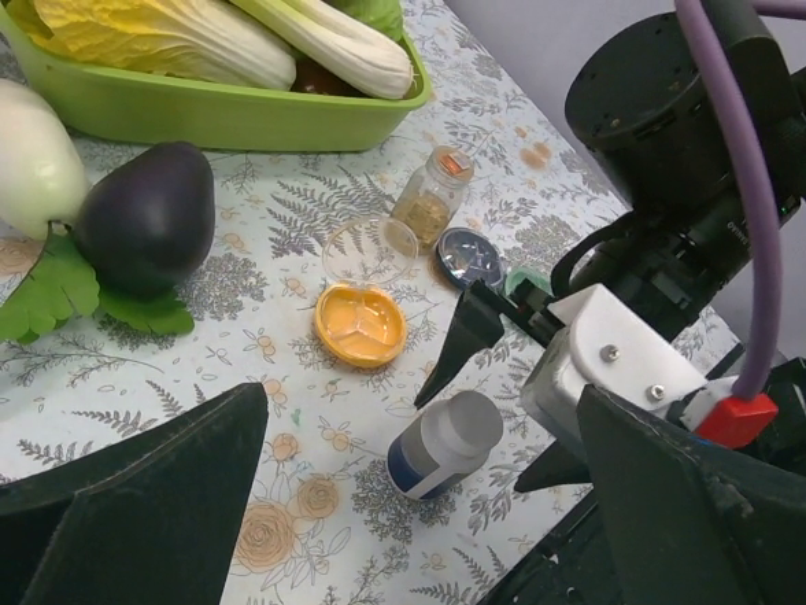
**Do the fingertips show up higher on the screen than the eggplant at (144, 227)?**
no

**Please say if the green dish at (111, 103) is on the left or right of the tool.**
left

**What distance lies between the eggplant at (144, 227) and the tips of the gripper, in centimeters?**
approx. 25.0 cm

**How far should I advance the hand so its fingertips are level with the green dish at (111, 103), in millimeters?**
approx. 282 mm

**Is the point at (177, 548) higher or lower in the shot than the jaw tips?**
lower

